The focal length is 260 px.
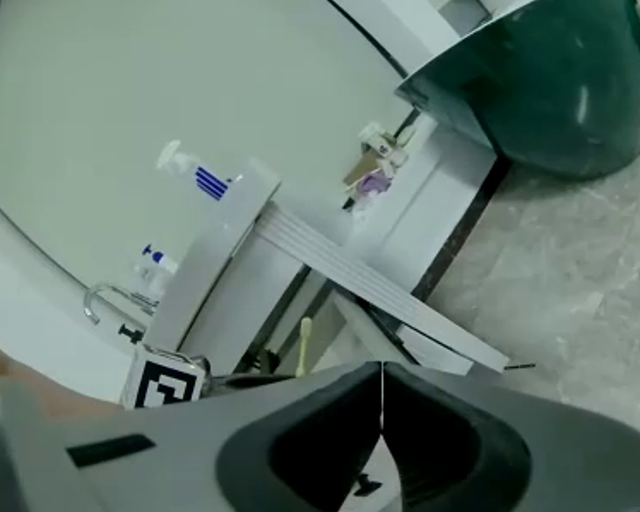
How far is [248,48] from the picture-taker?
86.8cm

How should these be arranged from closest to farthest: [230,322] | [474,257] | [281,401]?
[281,401], [230,322], [474,257]

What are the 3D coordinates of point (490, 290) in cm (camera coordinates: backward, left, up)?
(-75.5, -57.2, -12.7)

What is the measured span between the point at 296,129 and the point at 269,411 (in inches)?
42.11

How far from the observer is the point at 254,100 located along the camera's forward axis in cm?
92.6

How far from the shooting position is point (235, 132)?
3.090ft

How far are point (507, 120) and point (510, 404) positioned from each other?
0.707m

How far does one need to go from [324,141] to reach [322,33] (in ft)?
1.603

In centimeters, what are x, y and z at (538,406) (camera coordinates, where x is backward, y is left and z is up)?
(-5.4, -6.2, -4.8)

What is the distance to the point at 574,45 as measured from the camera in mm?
230

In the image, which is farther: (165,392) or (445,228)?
(445,228)

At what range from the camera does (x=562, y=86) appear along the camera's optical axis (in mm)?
321

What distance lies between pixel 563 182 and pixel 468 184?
0.387 meters

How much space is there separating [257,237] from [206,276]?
0.286ft

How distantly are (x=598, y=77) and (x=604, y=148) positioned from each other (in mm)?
301

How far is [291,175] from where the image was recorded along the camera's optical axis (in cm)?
102.5

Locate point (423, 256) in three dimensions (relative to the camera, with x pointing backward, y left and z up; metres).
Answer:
(-0.960, -0.403, -0.003)

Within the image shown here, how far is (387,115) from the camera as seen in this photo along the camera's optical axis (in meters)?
1.049

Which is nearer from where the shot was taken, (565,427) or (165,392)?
(565,427)

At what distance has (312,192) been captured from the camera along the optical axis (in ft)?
3.465

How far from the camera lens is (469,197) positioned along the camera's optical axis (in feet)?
3.098

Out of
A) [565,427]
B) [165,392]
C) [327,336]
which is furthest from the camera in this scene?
[327,336]

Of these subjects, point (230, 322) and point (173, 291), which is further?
point (230, 322)
